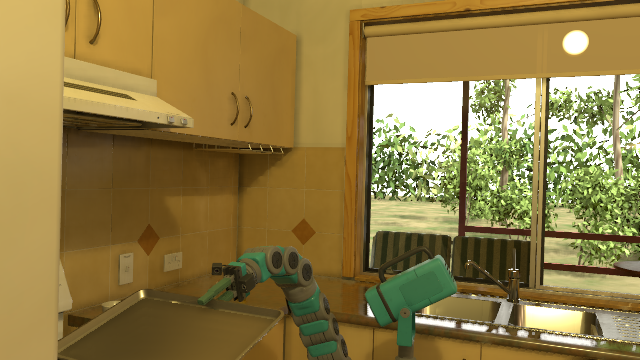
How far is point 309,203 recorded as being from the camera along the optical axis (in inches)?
103.59

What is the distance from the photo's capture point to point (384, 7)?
2472 millimetres

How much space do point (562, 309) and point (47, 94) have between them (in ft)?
6.60

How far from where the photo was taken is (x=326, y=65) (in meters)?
2.60

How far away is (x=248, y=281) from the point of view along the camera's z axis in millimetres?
1214

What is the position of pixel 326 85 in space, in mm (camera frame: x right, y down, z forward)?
(31, -456, 2604)

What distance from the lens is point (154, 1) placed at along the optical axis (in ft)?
5.59

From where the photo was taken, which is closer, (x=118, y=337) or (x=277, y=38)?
(x=118, y=337)

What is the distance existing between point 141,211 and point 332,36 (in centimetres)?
120.9

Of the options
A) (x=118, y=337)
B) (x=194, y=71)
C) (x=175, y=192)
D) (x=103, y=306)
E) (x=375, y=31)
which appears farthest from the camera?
(x=375, y=31)

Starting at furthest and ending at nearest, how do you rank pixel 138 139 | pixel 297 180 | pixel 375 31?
1. pixel 297 180
2. pixel 375 31
3. pixel 138 139

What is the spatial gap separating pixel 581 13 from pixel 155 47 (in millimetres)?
1649

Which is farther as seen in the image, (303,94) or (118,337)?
(303,94)

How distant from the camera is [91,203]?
189.6cm

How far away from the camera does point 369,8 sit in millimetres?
2500

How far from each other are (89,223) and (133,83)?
58.6 centimetres

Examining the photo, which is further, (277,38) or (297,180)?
(297,180)

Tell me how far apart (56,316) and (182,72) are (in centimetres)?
130.6

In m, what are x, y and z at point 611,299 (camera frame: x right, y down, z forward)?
(1.177, 0.483, 2.177)

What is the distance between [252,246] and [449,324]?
1.22 metres

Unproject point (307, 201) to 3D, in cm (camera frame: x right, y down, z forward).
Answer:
(-6.1, 10.5, 263.5)

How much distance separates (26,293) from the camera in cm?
62.0

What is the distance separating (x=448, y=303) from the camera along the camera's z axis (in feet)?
7.39
